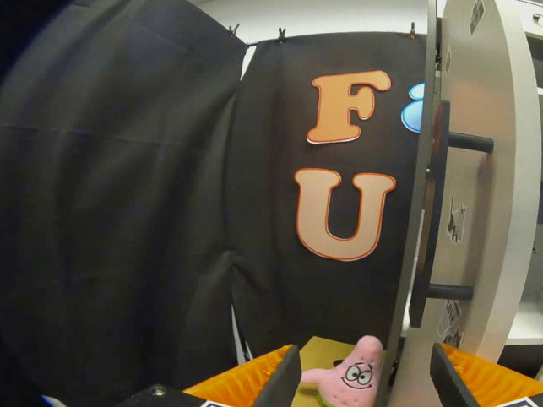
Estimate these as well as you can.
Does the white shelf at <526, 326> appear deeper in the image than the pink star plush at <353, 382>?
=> nope
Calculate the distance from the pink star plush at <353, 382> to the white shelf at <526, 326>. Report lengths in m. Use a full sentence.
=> distance from the pink star plush at <353, 382> to the white shelf at <526, 326> is roughly 0.378 m
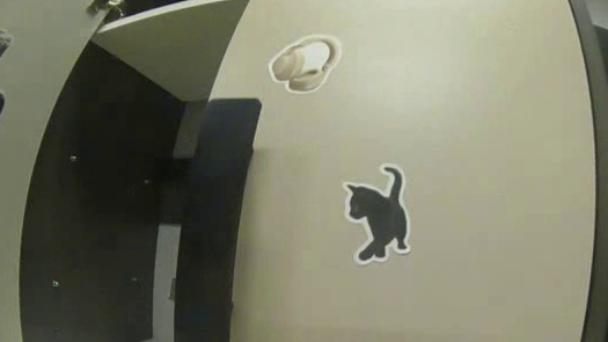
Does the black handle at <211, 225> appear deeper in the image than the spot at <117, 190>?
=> nope
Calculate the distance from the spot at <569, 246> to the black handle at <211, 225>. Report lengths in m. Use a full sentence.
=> distance from the spot at <569, 246> to the black handle at <211, 225> is roughly 0.208 m
